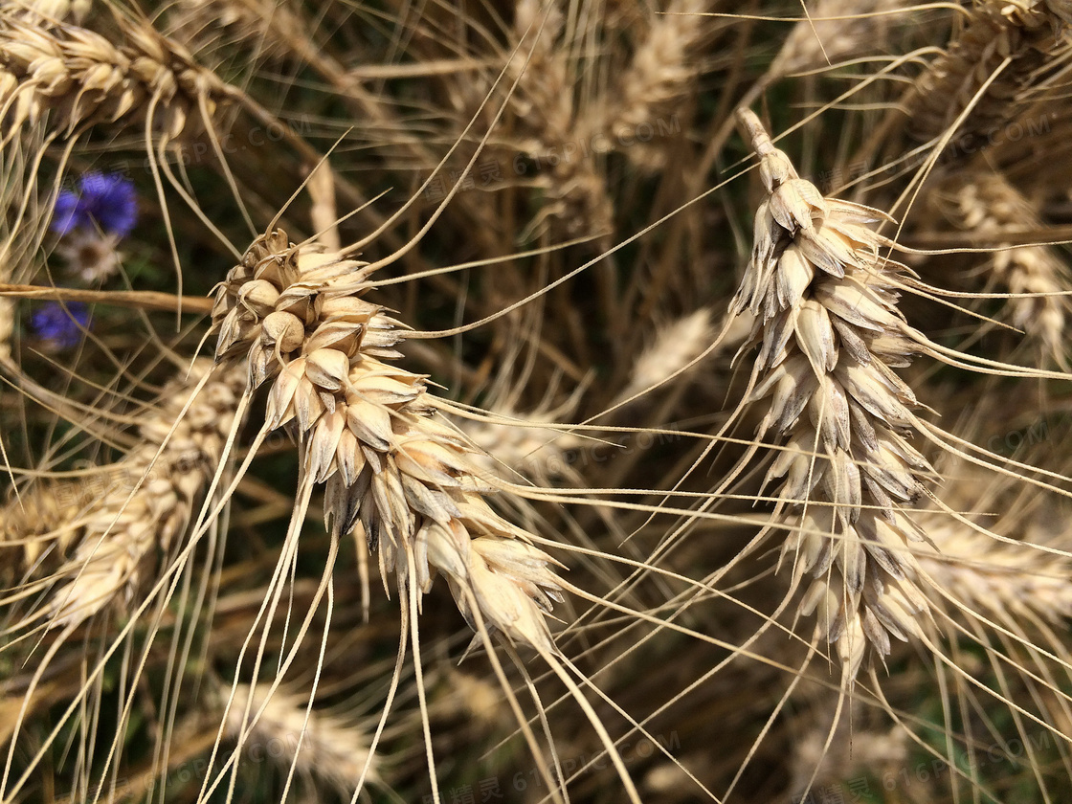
The blue cornflower near 98,206 is approximately two centimetres in width.
From the lens, the wheat husk near 376,434 is about thirteen centimetres away.
Width-wise, the ripe wheat ear near 834,405 comes in at two centimetres.
Of the blue cornflower near 98,206 and the ripe wheat ear near 834,405, the lower depth value goes to the ripe wheat ear.
Along its longest axis, the ripe wheat ear near 834,405 measures eight centimetres.
The width across the wheat husk near 376,434 works out to two centimetres.
